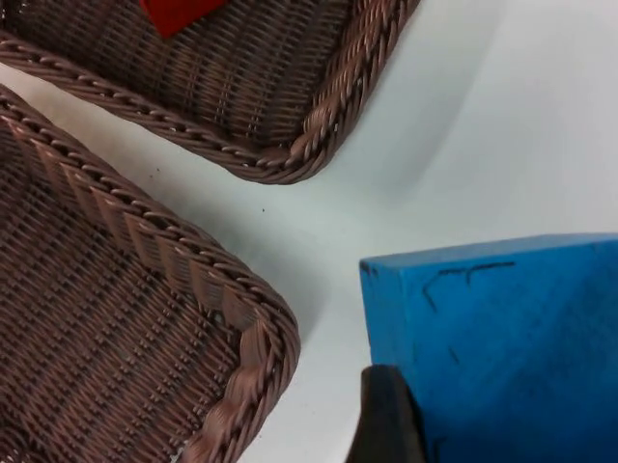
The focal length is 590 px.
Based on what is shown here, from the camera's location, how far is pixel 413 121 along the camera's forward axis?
0.384 meters

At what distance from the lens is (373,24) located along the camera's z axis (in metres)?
0.333

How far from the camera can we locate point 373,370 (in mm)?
112

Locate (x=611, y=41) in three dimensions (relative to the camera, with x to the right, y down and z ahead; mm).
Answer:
(198, -135, 386)

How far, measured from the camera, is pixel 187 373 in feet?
1.141

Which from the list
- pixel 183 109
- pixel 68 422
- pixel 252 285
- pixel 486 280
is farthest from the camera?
pixel 183 109

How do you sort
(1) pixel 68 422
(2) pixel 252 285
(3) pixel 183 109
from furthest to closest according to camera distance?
(3) pixel 183 109
(1) pixel 68 422
(2) pixel 252 285

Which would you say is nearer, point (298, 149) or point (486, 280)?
point (486, 280)

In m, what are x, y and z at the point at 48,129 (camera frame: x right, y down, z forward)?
(-0.144, -0.066, 0.331)

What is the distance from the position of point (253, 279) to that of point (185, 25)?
0.181m

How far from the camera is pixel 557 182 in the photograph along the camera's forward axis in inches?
14.56

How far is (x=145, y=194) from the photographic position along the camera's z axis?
0.322 metres

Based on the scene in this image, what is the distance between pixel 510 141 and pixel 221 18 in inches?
7.97

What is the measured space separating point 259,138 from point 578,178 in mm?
201

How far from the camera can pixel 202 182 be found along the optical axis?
384 millimetres

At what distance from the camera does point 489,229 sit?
36.7 centimetres

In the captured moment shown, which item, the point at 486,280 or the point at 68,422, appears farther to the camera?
the point at 68,422

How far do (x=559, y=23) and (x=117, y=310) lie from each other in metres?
0.338

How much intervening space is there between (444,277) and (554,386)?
1.05 inches

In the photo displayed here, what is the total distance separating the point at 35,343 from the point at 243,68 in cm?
21.3

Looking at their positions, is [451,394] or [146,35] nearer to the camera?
[451,394]

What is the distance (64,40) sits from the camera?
389 mm

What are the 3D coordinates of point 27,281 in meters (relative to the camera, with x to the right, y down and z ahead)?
(-0.172, 0.020, 0.364)
